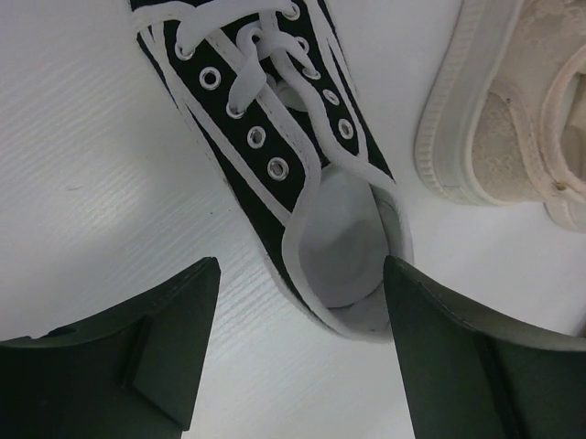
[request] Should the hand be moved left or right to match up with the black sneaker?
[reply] left
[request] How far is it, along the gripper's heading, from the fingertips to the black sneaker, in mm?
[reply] 45 mm
